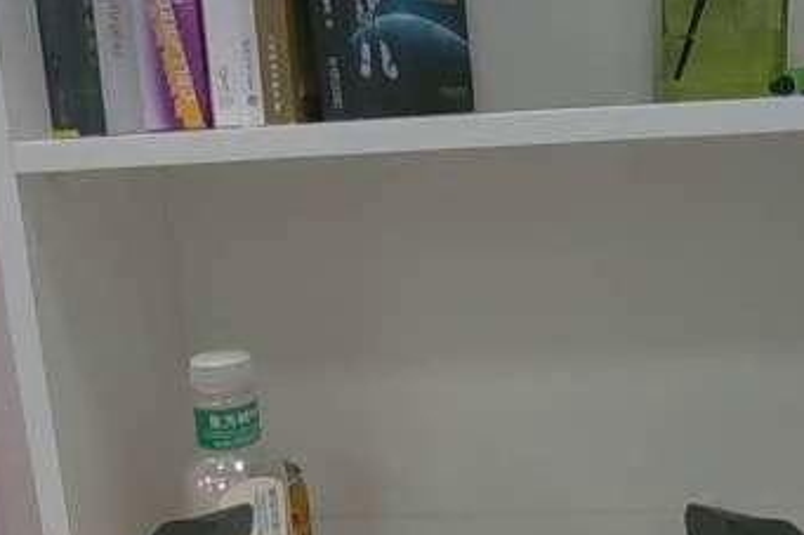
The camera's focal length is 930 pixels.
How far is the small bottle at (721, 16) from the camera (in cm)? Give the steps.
Physical size: about 8.4 cm
Endpoints: (661, 16), (786, 16)
Size in the image = 786 - 661 = 125 px
Distance from the camera = focal length * physical size / size in the image = 930 * 8.4 / 125 = 62.5 cm
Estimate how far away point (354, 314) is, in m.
0.742
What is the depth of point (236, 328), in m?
0.751
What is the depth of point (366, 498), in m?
0.773
